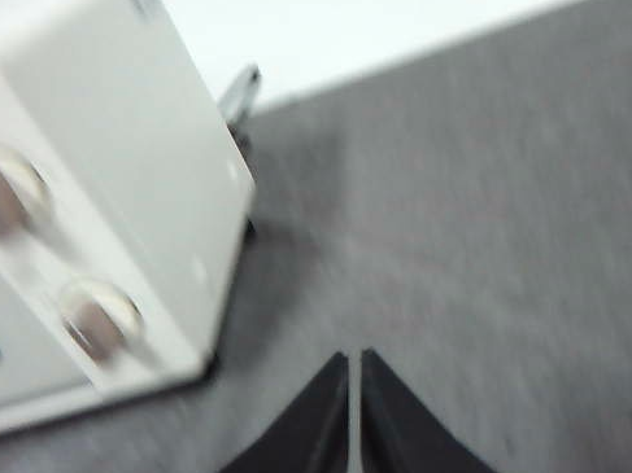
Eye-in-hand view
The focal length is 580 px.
Q: What lateral offset separates the cream-white boxy toaster oven from the gripper's fingertips, in m? Round it.
A: 0.12m to the left
